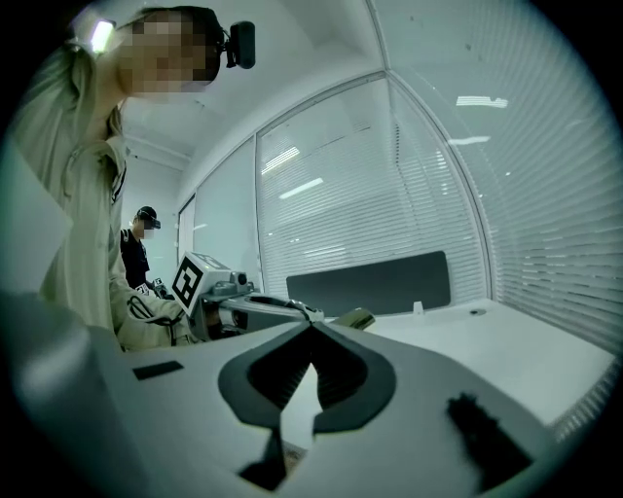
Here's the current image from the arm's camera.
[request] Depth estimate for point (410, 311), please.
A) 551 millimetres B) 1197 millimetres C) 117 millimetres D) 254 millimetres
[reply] A
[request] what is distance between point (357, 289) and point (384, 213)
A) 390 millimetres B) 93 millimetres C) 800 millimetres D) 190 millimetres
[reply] A
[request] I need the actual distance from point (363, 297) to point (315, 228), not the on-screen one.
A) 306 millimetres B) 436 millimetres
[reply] B
